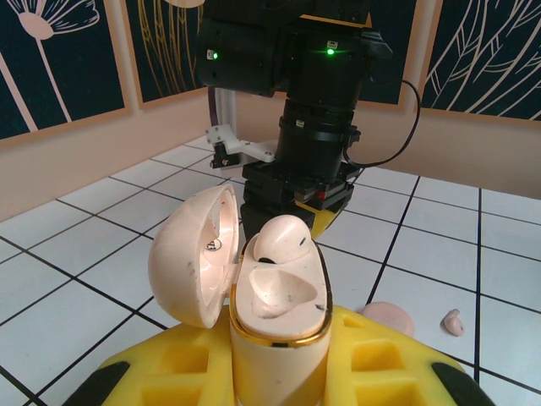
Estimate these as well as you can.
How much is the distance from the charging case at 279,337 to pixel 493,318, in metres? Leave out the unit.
0.356

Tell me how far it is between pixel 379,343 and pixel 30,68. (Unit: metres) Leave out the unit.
0.575

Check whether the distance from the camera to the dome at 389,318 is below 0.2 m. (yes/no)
no

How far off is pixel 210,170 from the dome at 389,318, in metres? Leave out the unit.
0.437

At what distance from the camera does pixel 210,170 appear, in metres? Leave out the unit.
0.640

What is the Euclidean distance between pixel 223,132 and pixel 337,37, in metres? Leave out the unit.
0.135

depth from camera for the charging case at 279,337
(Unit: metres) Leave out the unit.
0.063

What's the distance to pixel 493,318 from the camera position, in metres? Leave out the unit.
0.328

